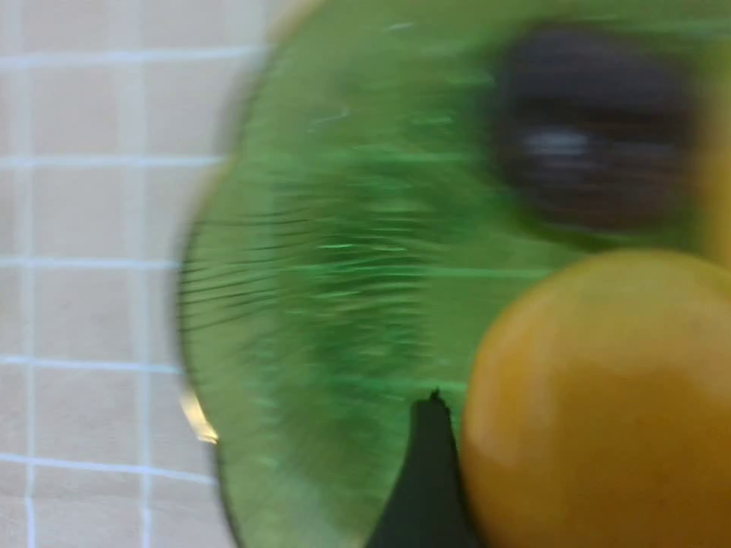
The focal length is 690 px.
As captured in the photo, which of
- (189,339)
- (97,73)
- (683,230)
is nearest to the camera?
(683,230)

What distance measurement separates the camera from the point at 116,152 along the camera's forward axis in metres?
0.265

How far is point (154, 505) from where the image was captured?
0.263 metres

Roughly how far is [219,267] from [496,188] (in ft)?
0.322

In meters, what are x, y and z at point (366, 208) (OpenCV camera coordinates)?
(0.000, -0.023, 0.244)

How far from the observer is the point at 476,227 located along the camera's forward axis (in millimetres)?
237

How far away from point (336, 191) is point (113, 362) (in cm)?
11.1

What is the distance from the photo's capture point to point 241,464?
0.248 m

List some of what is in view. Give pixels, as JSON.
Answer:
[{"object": "mango", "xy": [646, 411]}]

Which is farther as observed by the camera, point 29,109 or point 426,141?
point 29,109

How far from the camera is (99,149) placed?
0.876ft

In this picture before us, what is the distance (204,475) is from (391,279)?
0.338 feet

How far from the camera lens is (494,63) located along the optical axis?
8.53 inches

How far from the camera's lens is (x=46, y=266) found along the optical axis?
27.2cm

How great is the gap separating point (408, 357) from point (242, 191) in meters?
0.082

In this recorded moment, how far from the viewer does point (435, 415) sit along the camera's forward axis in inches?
4.10

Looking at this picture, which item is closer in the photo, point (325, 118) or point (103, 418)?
point (325, 118)

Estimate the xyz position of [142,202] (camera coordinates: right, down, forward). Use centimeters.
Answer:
(-8.5, -2.7, 26.3)
